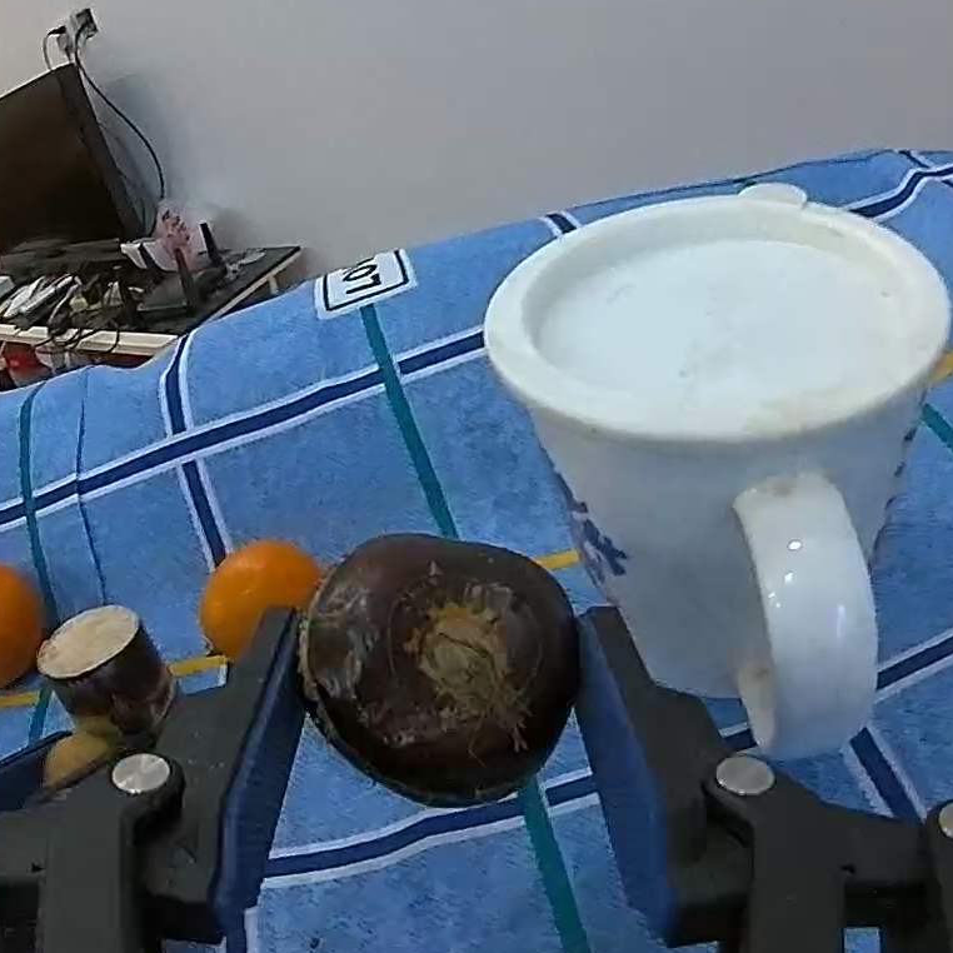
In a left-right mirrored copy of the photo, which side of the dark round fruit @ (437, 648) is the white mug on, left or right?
left
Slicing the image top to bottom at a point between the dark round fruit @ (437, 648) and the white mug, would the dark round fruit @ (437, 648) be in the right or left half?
left
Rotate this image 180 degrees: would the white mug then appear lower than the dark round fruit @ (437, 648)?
yes
